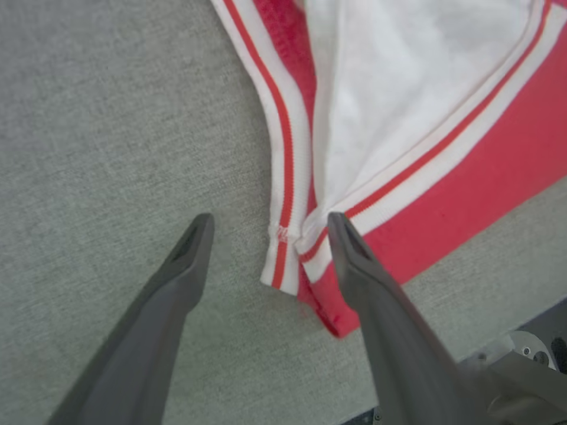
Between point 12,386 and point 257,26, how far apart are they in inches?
7.01

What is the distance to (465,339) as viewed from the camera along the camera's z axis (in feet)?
0.489

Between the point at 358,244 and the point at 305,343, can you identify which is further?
the point at 305,343

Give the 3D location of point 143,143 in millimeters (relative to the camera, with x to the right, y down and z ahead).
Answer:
(-55, -27, 108)

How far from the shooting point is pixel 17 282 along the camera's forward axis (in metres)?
0.103

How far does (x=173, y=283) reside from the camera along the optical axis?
0.239ft

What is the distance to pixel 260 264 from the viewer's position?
0.122 m

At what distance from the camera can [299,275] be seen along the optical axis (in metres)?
0.120

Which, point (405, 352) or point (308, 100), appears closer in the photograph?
point (405, 352)

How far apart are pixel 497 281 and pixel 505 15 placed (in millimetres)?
121

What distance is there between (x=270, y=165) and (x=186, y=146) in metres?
0.035

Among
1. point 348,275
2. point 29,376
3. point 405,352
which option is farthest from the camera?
point 29,376

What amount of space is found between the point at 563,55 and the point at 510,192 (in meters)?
0.070

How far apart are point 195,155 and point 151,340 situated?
7.3cm

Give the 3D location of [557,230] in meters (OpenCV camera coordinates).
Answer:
(0.139, 0.009, 0.152)

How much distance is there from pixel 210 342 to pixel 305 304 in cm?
4.4

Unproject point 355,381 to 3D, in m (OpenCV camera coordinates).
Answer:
(0.034, 0.080, 0.140)

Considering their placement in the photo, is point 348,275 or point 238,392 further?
point 238,392

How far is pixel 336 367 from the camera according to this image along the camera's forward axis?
13.7 cm

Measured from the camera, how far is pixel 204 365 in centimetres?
12.3

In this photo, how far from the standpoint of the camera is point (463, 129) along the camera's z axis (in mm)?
130

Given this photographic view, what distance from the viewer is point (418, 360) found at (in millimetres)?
62

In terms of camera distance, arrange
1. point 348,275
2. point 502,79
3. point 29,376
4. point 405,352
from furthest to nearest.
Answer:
point 502,79 → point 29,376 → point 348,275 → point 405,352
